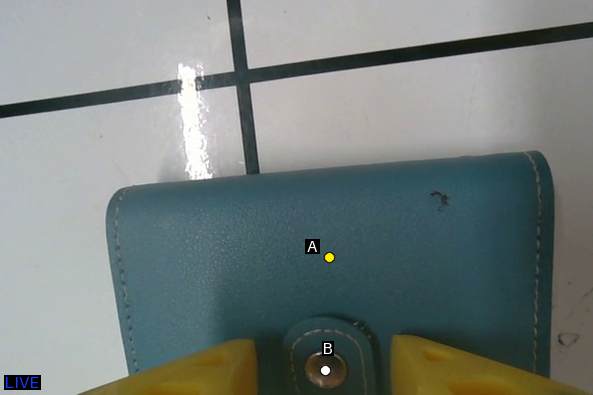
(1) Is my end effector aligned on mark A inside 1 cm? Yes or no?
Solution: no
